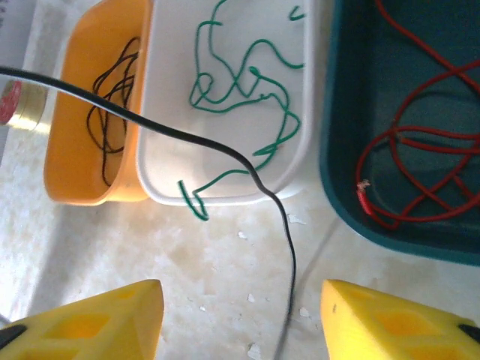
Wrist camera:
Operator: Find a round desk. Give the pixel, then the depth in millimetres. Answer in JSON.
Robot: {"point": null, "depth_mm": null}
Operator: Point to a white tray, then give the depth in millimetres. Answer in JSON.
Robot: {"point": [172, 150], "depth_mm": 291}
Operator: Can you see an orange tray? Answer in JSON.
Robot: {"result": true}
